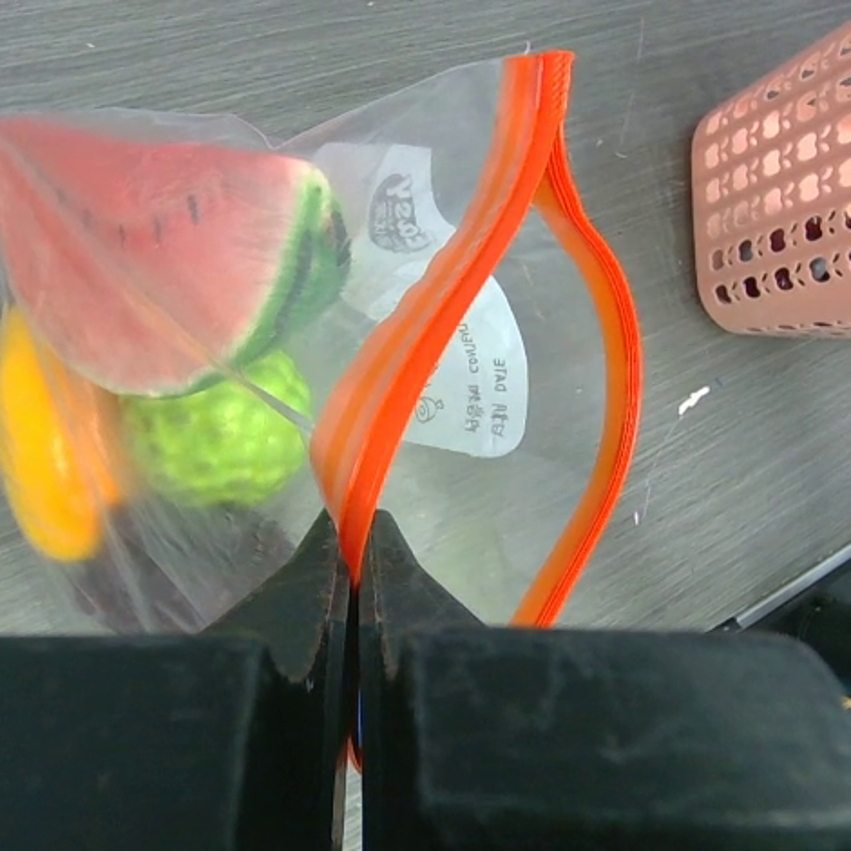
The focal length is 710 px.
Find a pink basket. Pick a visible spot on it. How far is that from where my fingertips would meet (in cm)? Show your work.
Where the fingertips would meet: at (351, 518), depth ≈ 14.9 cm
Pink basket: at (815, 203), depth ≈ 37.6 cm
Ahead = object depth - fingertip depth = 37.6 - 14.9 = 22.7 cm
Right of the fingertips ≈ 24.5 cm
Down from the fingertips ≈ -14.2 cm
Distance = sqrt(ahead^2 + right^2 + down^2) = sqrt(22.7^2 + 24.5^2 + (-14.2)^2) = 36.3 cm
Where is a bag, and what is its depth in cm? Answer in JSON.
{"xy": [263, 399], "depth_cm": 26.9}
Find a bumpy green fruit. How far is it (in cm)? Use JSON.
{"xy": [214, 444], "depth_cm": 26.5}
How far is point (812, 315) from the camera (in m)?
0.405
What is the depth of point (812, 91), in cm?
37.4
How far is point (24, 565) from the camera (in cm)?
32.4
